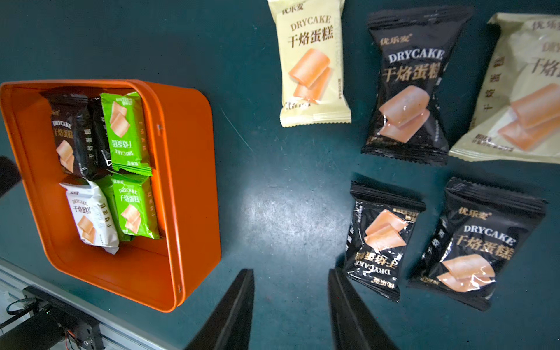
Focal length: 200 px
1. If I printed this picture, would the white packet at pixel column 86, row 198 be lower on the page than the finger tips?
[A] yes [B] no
B
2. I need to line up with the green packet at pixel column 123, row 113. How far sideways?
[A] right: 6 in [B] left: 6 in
B
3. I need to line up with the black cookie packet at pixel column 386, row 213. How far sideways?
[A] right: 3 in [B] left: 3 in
A
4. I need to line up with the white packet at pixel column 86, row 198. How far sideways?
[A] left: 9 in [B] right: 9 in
A
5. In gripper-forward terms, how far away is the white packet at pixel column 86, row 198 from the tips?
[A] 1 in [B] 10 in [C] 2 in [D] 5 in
D
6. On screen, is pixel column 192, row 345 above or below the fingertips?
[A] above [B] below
B
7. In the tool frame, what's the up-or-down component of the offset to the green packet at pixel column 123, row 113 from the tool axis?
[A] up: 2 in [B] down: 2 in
A
